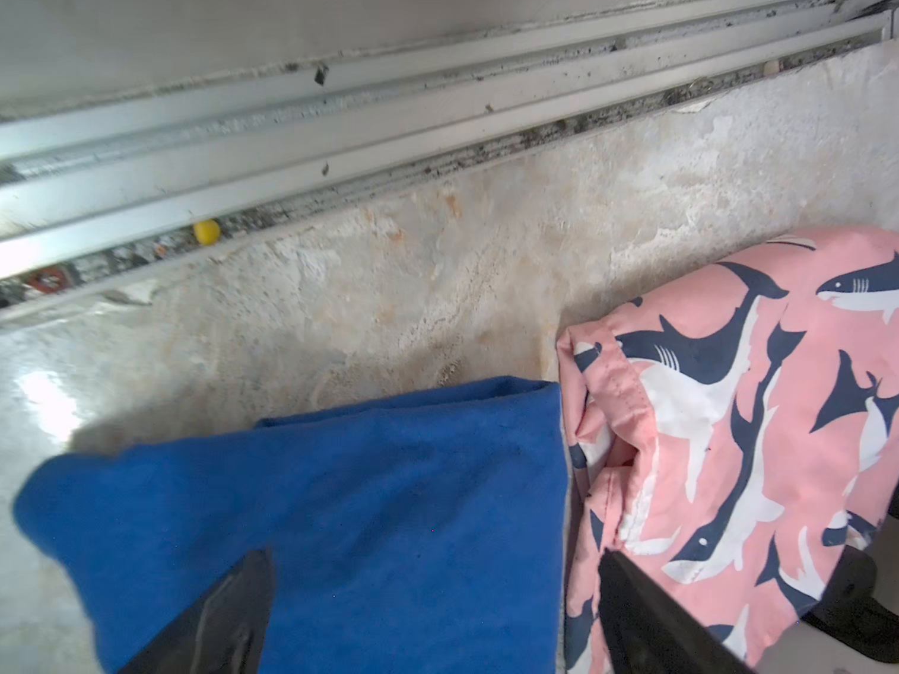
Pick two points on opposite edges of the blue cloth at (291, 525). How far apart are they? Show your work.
Physical size ≈ 17.7 cm
Edge pixels: (18, 525), (564, 525)
Size in the image = 564 - 18 = 546 px
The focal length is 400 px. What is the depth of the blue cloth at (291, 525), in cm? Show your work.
Distance = focal length * physical size / size in the image = 400 * 17.7 / 546 = 13.0 cm
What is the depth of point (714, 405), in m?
0.19
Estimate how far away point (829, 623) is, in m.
0.30
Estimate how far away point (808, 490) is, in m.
0.27
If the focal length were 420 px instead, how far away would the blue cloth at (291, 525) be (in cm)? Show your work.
Distance = focal length * physical size / size in the image = 420 * 17.7 / 546 = 13.6 cm
